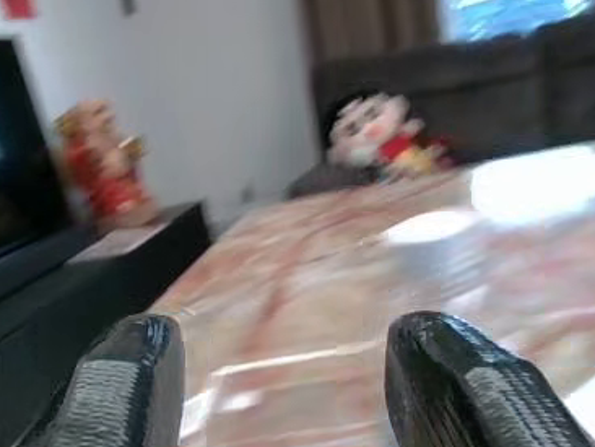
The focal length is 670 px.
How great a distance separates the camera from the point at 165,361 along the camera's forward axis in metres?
0.077

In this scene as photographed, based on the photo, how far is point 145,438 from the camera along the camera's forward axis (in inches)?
2.44

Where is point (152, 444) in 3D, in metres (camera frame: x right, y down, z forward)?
(-0.015, 0.023, 0.065)

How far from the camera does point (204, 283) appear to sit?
79.7 centimetres

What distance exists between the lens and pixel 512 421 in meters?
0.065

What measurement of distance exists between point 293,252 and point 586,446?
778mm

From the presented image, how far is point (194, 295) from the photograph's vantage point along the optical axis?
761 millimetres

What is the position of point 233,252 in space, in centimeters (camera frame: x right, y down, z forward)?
(-8.9, 4.2, 90.2)

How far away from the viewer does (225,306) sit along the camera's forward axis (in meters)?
0.696

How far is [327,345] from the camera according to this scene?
1.748ft

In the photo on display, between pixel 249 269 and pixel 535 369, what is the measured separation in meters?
0.747

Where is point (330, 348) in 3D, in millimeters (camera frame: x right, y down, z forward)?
(27, 102, 528)

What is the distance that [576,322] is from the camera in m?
0.473

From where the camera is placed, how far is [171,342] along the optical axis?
86 mm
